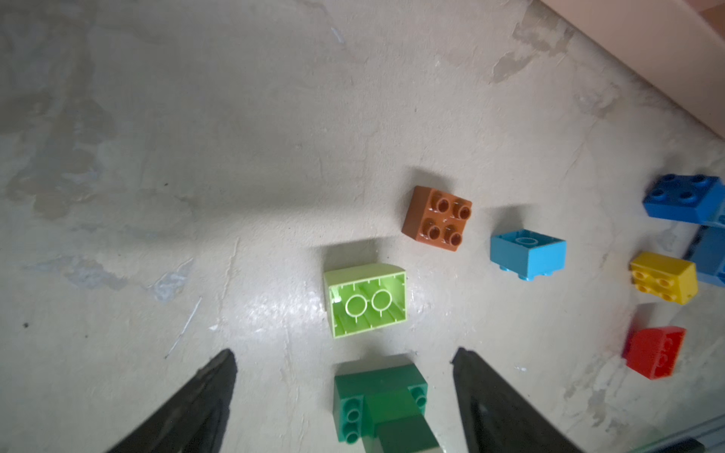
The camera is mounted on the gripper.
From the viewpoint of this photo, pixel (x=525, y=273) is 16 cm away.
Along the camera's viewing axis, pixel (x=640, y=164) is 21 cm out.
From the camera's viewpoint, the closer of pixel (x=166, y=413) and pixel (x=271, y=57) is pixel (x=166, y=413).
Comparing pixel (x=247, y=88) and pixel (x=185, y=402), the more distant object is pixel (x=247, y=88).
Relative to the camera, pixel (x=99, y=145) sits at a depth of 12 cm.
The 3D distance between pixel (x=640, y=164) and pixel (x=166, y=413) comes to 34 cm.
